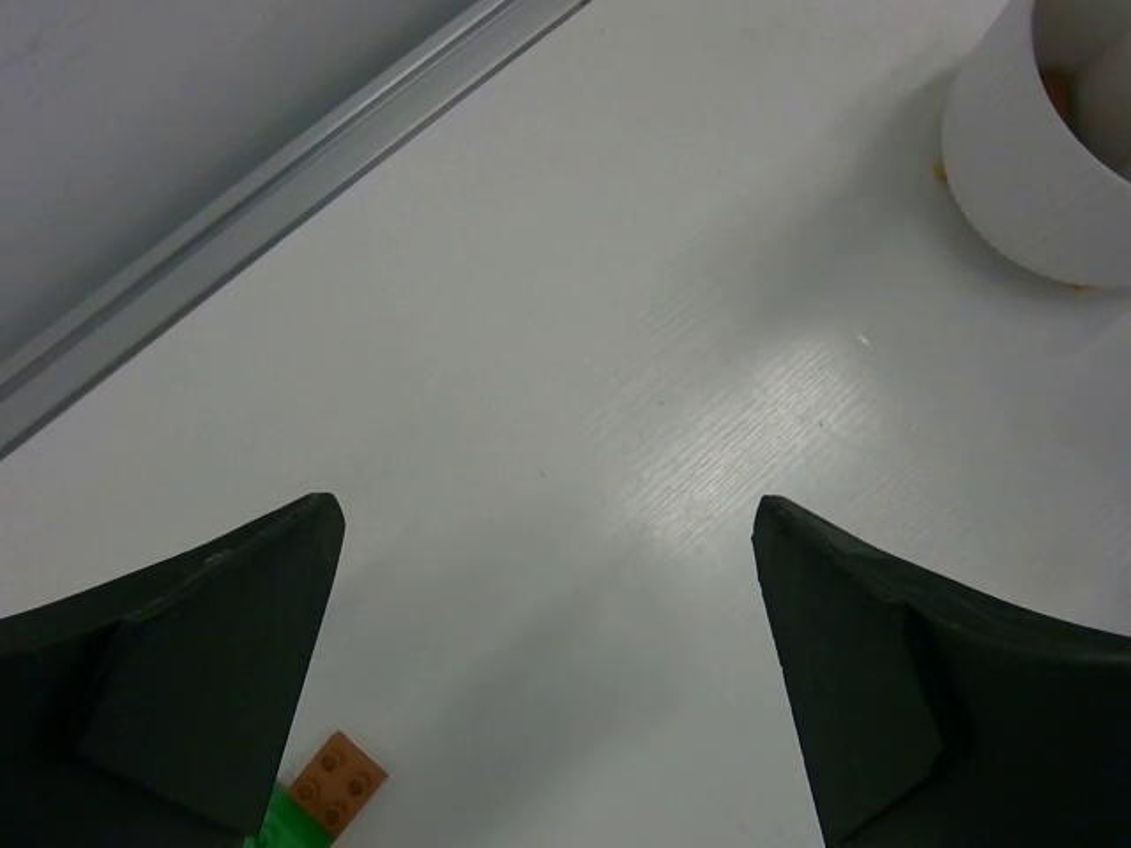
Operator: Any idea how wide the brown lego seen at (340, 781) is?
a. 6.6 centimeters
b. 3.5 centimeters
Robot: b. 3.5 centimeters
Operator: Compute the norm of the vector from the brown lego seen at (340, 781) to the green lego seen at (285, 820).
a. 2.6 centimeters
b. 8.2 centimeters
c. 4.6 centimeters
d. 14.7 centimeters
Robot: a. 2.6 centimeters
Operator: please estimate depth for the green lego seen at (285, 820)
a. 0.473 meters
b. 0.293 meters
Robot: b. 0.293 meters
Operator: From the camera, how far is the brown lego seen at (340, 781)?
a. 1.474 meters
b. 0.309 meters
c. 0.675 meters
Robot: b. 0.309 meters
